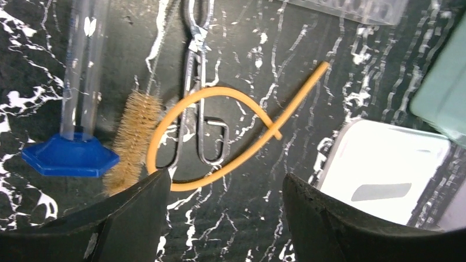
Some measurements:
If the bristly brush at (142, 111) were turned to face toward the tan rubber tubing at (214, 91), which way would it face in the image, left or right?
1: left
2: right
2
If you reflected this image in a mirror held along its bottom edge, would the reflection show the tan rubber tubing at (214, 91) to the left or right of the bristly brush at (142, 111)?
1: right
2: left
1
